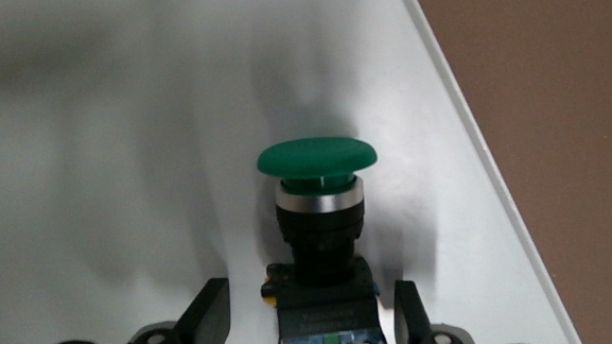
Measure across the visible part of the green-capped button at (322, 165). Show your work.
Real size ~ 3.5 cm
Edge pixels: (258, 165), (368, 165)
Apparent size = 368 - 258 = 110 px
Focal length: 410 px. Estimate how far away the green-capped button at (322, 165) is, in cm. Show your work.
Depth = focal length * real size / apparent size = 410 * 3.5 / 110 = 13.0 cm
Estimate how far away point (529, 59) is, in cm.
22.9
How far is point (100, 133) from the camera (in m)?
0.146
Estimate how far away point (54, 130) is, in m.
0.145
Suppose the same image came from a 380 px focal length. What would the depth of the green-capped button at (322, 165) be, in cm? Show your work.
Depth = focal length * real size / apparent size = 380 * 3.5 / 110 = 12.1 cm
